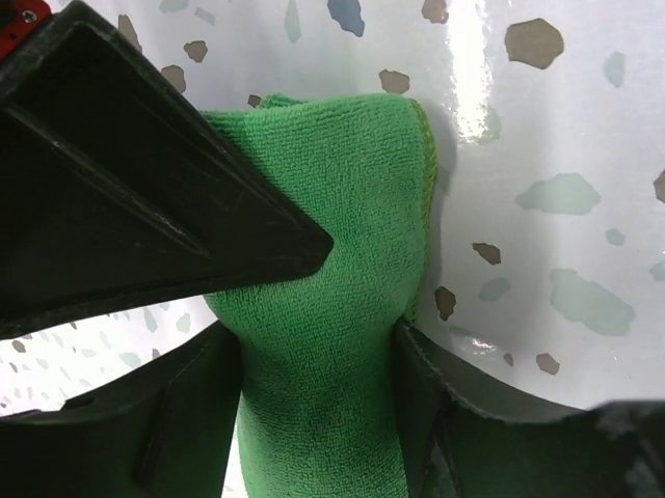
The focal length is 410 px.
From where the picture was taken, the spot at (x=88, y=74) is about 3 inches away.
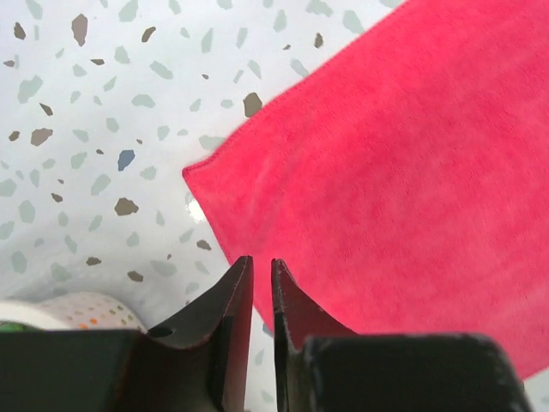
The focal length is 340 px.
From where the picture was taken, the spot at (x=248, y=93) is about 10 inches away.
